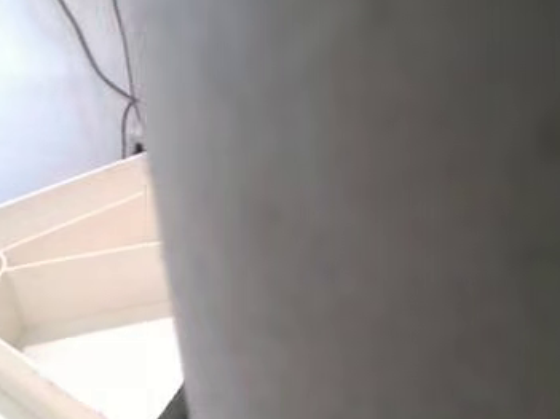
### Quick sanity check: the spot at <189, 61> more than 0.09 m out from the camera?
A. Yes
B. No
B

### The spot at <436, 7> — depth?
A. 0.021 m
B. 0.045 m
B

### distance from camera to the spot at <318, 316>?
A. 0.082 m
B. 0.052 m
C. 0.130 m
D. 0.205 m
B

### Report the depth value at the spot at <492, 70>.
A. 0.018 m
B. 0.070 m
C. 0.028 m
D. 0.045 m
D

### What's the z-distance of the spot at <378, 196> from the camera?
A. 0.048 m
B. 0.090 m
A

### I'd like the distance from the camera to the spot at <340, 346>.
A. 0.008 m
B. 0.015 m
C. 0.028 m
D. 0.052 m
D

